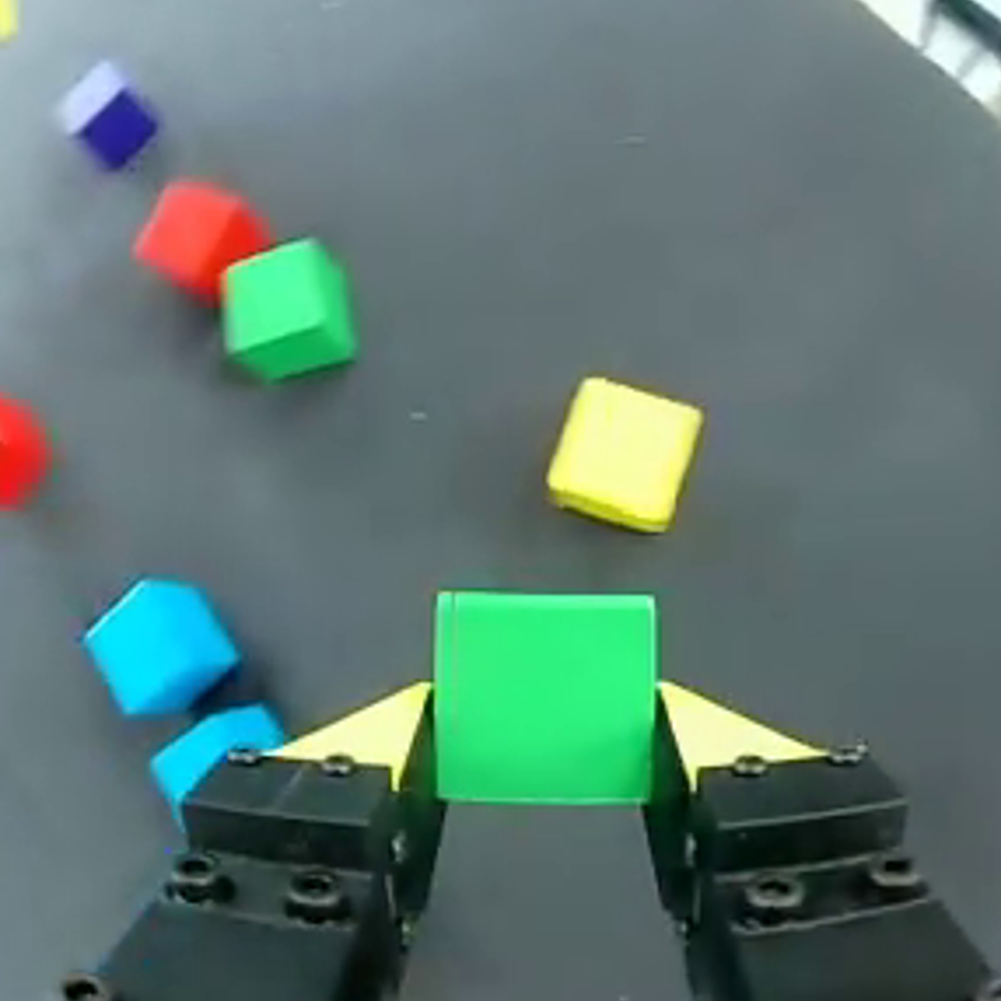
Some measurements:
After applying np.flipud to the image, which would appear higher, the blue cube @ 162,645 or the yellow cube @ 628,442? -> The blue cube
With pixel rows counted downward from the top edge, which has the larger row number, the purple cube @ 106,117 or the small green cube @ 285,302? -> The small green cube
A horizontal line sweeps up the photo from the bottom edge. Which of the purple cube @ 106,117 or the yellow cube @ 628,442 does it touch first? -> The yellow cube
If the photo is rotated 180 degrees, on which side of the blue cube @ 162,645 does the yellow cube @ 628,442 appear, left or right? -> Left
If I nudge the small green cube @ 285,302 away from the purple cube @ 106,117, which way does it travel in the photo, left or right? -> Right
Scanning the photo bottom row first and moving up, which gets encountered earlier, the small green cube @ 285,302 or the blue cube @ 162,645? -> The blue cube
